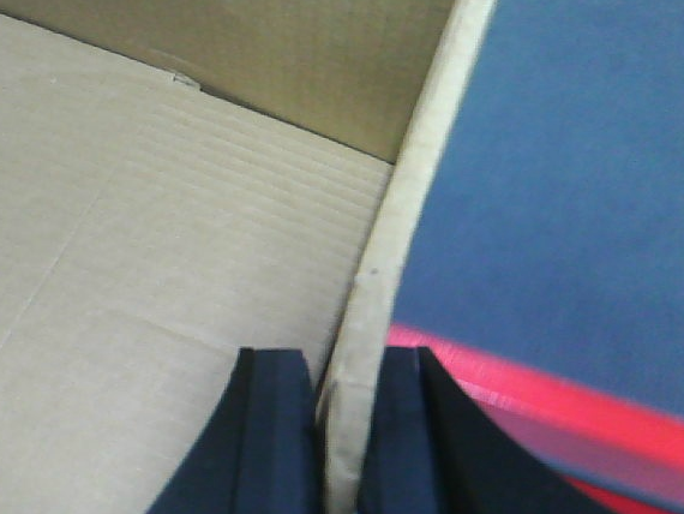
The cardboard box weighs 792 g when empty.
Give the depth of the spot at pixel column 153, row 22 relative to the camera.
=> Close to 0.294 meters.
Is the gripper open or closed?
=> Open, at least partly
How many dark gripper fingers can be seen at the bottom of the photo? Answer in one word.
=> Two
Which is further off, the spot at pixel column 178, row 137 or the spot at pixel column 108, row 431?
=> The spot at pixel column 178, row 137.
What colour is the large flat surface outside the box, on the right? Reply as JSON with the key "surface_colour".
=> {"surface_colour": "blue"}
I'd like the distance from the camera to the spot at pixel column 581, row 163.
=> Approximately 0.517 meters.
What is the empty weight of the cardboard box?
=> The cardboard box weighs 792 g when empty.
